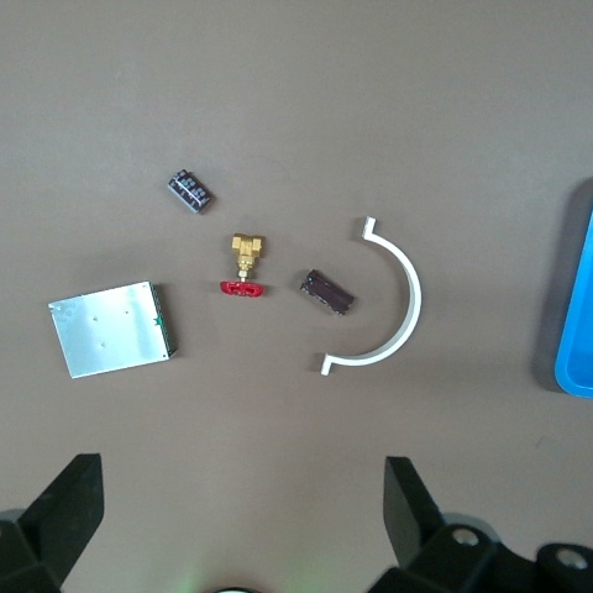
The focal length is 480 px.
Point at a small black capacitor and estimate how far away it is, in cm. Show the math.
Pixel: (189, 190)
Endpoints: (174, 175), (204, 206)
Apparent size = √((204 − 174)² + (206 − 175)²) = 43 px
Physical size ≈ 5.0 cm
Depth = focal length × physical size / apparent size = 480 × 5.0 / 43 = 55.8 cm
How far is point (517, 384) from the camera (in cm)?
60.3
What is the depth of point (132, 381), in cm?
63.0
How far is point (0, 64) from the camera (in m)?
0.568
